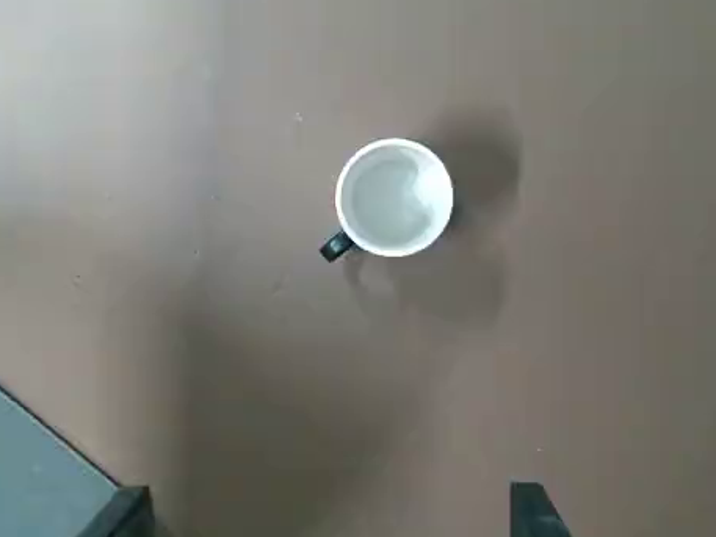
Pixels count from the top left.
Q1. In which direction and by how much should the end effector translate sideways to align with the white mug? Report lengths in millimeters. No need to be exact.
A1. Right 29 millimetres.

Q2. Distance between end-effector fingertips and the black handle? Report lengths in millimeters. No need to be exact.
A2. Approx. 368 millimetres.

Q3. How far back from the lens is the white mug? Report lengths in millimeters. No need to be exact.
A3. Approx. 570 millimetres.

